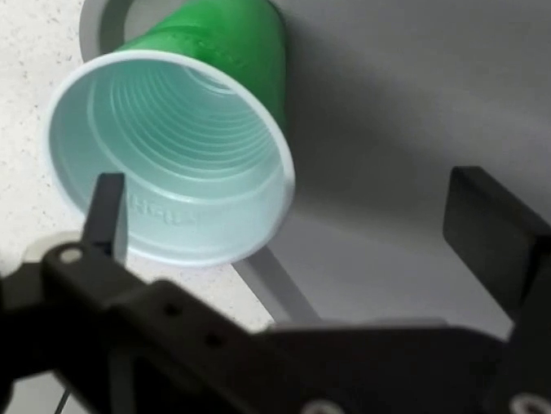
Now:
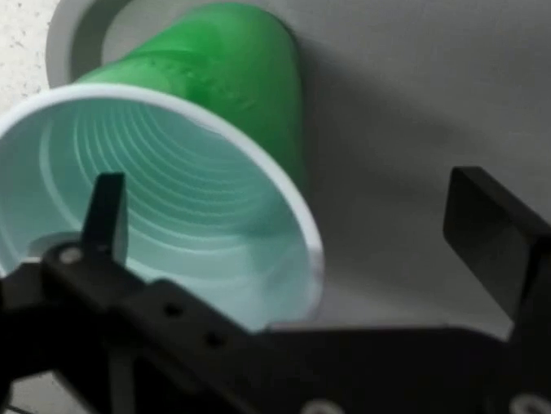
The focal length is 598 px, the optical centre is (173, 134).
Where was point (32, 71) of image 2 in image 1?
[65, 42]
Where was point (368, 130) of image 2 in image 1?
[339, 88]
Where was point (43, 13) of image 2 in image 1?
out of view
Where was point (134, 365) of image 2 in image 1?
on the gripper
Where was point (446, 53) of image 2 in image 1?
[399, 27]
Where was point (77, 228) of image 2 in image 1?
[115, 160]
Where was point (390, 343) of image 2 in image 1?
on the gripper
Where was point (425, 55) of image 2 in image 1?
[383, 28]
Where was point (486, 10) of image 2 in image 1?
out of view
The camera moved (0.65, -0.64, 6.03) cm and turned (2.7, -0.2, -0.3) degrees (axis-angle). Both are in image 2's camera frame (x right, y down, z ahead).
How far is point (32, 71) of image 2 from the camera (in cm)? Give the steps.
Match in image 1: (65, 42)
Lens distortion: small
With the camera's turn undone = (65, 42) rotated by (-2.7, 0.2, 0.3) degrees = (68, 70)
Parallax in x = 68 - 32 = 36 px
Pixels from centre = 68 - 173 = -105 px
Depth = (focal length * move right - pixels from centre * move ahead) / parallax = (598 * 0.65 - (-105) * 6.03) / 36 = (388.7 - (-633.15)) / 36 = 1021.85 / 36 = 28.4 cm
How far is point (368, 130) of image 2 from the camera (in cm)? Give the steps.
Match in image 1: (339, 88)
Lens distortion: small
With the camera's turn undone = (339, 88) rotated by (-2.7, 0.2, 0.3) degrees = (341, 117)
Parallax in x = 341 - 368 = -27 px
Pixels from centre = 341 - 173 = 168 px
Depth = (focal length * move right - pixels from centre * move ahead) / parallax = (598 * 0.65 - 168 * 6.03) / (-27) = (388.7 - 1013.04) / (-27) = -624.34 / (-27) = 23.1 cm
